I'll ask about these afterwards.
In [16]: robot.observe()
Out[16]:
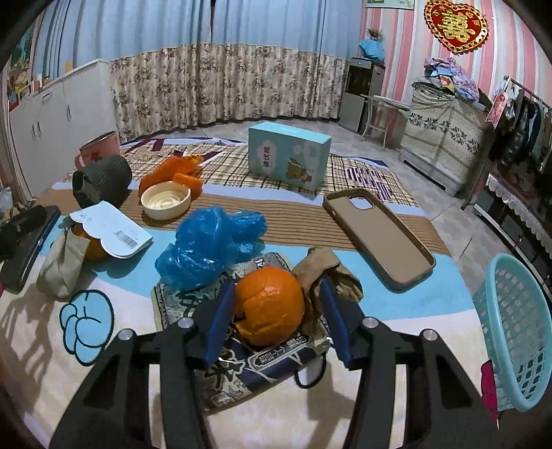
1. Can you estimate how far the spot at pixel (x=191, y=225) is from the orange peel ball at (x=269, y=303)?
The vector from the orange peel ball at (x=269, y=303) to the spot at pixel (x=191, y=225) has a length of 2.9 inches.
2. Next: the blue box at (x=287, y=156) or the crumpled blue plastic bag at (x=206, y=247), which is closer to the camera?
In the depth comparison of the blue box at (x=287, y=156) and the crumpled blue plastic bag at (x=206, y=247), the closer one is the crumpled blue plastic bag.
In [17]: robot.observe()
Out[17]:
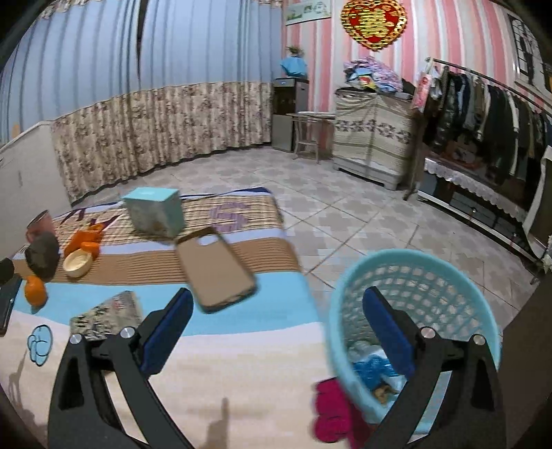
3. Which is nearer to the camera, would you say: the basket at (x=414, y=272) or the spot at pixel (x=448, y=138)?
Between the spot at pixel (x=448, y=138) and the basket at (x=414, y=272), the nearer to the camera turns out to be the basket at (x=414, y=272).
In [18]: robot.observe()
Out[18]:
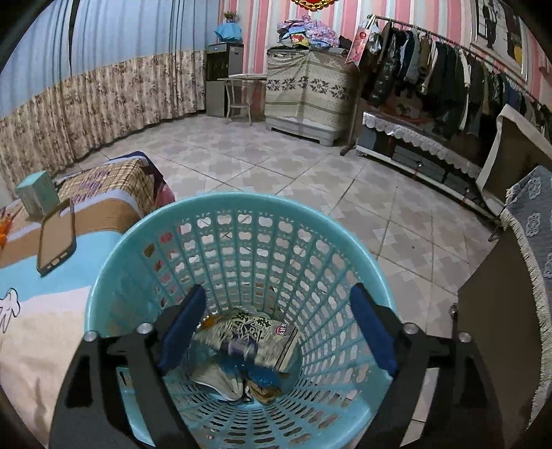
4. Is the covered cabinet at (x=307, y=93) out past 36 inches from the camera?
yep
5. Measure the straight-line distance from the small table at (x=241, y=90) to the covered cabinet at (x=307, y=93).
The small table at (x=241, y=90) and the covered cabinet at (x=307, y=93) sit about 42.8 inches from each other.
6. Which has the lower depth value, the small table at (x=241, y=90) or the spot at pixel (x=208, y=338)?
In this photo, of the small table at (x=241, y=90) and the spot at pixel (x=208, y=338), the one closer to the camera is the spot at pixel (x=208, y=338).
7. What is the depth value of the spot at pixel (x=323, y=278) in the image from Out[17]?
The spot at pixel (x=323, y=278) in the image from Out[17] appears at a camera distance of 35.6 inches.
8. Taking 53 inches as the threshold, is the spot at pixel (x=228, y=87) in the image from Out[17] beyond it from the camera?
yep
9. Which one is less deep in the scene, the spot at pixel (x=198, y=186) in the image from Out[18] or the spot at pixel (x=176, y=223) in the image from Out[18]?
Of the spot at pixel (x=198, y=186) in the image from Out[18] and the spot at pixel (x=176, y=223) in the image from Out[18], the lower depth value goes to the spot at pixel (x=176, y=223) in the image from Out[18].
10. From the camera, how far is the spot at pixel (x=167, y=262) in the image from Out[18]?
The z-distance from the camera to the spot at pixel (x=167, y=262) in the image from Out[18] is 8.5 inches.
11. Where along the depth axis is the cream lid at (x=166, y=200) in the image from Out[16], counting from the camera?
Relative to the camera, the cream lid at (x=166, y=200) in the image from Out[16] sits at a depth of 9.2 inches.
